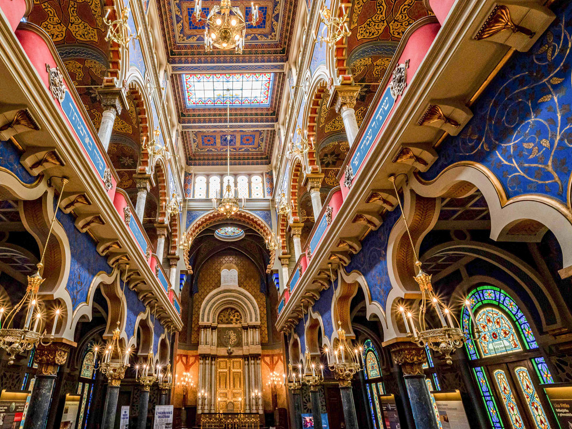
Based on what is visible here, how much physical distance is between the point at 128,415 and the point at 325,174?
1280 cm

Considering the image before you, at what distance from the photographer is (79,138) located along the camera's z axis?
15.7 feet

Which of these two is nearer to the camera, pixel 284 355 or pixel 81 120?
pixel 81 120

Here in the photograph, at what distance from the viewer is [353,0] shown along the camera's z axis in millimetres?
8573

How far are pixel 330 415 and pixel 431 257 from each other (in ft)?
30.7

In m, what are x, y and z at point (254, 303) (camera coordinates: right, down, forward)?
(-1.86, 4.84, 18.87)

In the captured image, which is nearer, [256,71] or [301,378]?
[301,378]

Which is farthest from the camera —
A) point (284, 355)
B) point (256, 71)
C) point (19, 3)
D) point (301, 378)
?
point (284, 355)

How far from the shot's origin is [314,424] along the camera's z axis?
13204 millimetres

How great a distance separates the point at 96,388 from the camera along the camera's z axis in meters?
12.7

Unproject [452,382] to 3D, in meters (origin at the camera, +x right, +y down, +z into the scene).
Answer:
(4.05, 4.27, 9.56)

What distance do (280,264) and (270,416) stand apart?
7587 mm

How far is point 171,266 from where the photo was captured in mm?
13692

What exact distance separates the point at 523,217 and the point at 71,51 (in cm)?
984

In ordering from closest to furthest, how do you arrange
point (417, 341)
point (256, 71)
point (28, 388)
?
point (417, 341), point (28, 388), point (256, 71)

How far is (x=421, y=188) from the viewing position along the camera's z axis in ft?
16.4

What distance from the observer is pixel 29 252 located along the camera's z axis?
607 cm

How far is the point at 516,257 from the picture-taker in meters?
7.45

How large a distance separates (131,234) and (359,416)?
1095 cm

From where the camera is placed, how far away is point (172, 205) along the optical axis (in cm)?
1275

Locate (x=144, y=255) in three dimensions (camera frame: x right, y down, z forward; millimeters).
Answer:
(-3673, 1065, 8559)

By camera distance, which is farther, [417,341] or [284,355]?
[284,355]

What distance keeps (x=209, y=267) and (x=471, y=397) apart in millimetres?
14134
